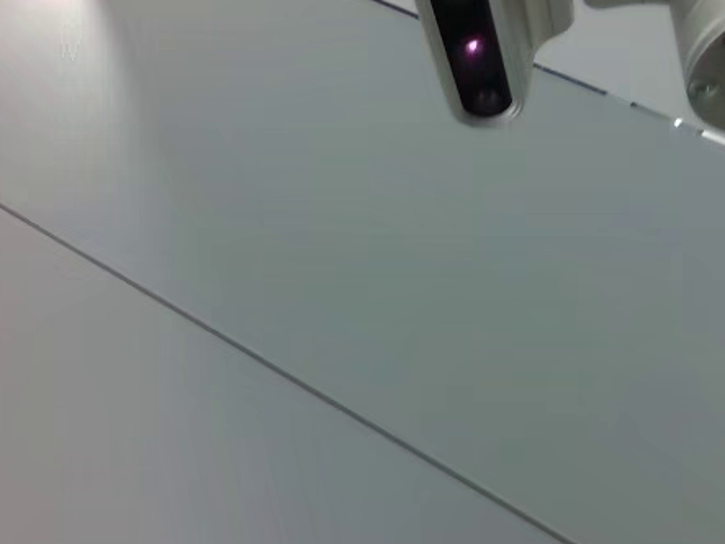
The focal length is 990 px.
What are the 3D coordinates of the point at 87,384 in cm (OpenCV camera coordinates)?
(-16.6, 6.8, 59.9)

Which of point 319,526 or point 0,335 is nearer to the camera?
point 319,526

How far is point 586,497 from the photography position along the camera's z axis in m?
0.56

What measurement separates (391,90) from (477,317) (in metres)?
0.26

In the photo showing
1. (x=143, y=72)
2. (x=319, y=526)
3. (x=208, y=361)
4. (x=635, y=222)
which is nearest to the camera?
(x=319, y=526)

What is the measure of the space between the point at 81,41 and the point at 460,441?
50.0cm

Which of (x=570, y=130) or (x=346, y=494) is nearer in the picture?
(x=346, y=494)

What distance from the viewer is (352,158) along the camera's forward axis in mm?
767

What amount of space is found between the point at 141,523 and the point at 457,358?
0.22 meters

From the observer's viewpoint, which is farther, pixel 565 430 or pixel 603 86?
pixel 603 86

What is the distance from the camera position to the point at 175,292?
2.152 ft

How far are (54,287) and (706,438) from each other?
16.51 inches

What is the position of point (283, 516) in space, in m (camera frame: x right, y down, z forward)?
(-0.043, 0.134, 0.541)

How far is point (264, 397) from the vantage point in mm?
599

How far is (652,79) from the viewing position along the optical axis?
824 millimetres

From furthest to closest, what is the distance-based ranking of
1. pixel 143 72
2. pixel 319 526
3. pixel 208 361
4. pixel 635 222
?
pixel 143 72, pixel 635 222, pixel 208 361, pixel 319 526

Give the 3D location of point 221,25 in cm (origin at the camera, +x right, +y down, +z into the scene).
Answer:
(-12.4, -21.6, 88.8)

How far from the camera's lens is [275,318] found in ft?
2.12

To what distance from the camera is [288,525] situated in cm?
53.8

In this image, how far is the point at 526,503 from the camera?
0.56 metres

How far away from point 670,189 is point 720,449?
23.8 cm

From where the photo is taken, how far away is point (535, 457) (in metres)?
0.58

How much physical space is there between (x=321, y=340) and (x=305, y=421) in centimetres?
6.5
